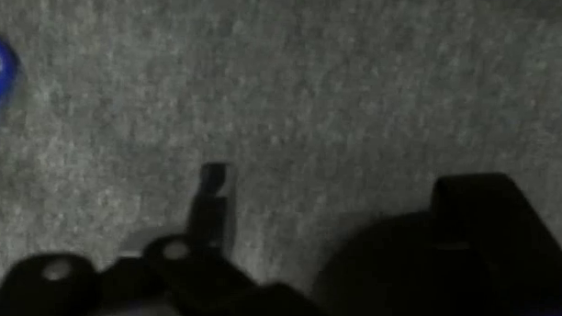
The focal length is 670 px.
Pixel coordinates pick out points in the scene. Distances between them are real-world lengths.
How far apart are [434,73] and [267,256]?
0.079 m

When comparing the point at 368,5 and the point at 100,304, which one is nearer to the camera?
the point at 100,304

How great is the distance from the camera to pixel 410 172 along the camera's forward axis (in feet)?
0.678

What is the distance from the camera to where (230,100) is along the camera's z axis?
19.1cm

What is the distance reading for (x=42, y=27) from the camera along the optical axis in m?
0.178

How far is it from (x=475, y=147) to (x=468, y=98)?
0.055 ft

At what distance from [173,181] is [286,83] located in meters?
0.047

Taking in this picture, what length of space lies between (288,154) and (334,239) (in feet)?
0.115

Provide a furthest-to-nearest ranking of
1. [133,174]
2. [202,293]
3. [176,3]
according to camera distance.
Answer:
1. [133,174]
2. [176,3]
3. [202,293]

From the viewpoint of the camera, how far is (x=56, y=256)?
0.367 feet

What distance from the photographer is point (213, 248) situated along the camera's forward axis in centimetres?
12.4

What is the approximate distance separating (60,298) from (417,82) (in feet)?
0.400

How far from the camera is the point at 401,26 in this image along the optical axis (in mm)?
183

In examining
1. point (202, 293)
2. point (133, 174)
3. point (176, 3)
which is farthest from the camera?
point (133, 174)

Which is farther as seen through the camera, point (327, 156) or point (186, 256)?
point (327, 156)

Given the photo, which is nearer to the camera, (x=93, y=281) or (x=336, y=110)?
(x=93, y=281)

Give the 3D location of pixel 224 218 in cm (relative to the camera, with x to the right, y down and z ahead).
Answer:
(-1.1, 1.2, 13.2)

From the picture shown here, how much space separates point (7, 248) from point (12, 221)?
0.010 metres

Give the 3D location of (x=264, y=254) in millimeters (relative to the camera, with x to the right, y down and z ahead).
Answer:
(-5, 31, 219)

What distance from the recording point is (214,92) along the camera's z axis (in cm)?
19.0

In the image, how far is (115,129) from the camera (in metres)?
0.194

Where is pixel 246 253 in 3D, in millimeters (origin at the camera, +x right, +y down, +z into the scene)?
(-11, 31, 219)

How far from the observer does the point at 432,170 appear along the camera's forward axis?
20.7 cm
